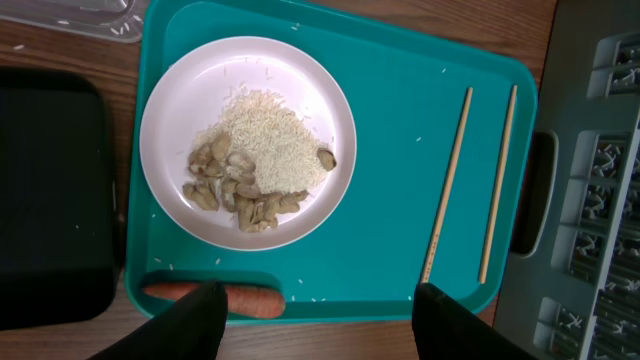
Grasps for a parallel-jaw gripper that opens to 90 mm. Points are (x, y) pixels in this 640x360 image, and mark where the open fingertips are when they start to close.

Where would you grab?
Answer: [[275, 330], [276, 275]]

